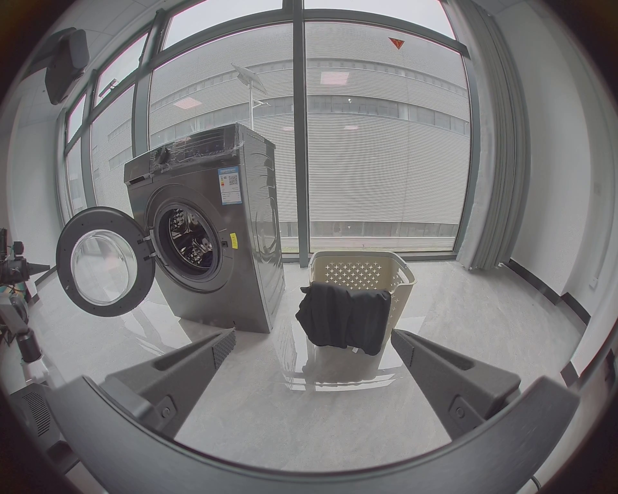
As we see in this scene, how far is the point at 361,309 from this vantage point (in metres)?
0.49

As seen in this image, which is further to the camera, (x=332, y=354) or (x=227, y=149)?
(x=332, y=354)

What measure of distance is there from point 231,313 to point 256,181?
556 mm

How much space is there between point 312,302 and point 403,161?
1.19 meters

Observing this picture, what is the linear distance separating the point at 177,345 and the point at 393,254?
3.601 feet

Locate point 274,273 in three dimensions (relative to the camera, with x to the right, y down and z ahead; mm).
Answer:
(-170, 132, 788)

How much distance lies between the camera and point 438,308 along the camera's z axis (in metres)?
0.79

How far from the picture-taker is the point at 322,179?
1.14 meters

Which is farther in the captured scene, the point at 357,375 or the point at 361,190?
the point at 361,190

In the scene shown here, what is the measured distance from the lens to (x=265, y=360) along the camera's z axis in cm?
59.5

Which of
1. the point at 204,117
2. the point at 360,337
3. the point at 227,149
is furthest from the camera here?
the point at 204,117

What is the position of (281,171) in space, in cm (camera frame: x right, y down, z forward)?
(-19.7, -52.1, 109.9)

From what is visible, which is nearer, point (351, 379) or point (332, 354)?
point (351, 379)

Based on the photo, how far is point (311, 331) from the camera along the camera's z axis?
1.731ft

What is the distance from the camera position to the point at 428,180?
110.5 cm

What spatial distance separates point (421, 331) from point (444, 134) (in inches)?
55.39

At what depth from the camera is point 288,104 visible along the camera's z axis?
91.8 cm

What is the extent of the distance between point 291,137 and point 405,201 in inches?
38.22

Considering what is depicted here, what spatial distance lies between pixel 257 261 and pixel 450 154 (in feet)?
5.20

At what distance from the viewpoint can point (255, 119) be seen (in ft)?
3.16

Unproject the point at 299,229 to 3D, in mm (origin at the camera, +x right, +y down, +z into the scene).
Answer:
(-73, -118, 1156)

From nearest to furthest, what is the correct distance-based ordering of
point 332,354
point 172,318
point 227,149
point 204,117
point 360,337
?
1. point 227,149
2. point 360,337
3. point 332,354
4. point 172,318
5. point 204,117

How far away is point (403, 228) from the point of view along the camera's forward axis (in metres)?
1.28
